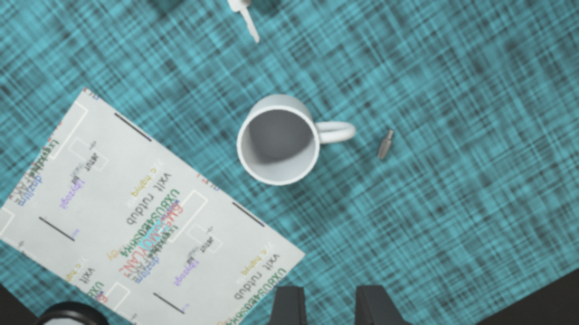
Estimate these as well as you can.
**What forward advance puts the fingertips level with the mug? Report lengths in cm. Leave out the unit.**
28.1

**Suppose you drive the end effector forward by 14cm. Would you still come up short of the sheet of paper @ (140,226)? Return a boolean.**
true

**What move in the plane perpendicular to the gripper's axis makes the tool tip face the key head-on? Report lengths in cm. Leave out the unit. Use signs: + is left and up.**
[+5.3, +12.8]

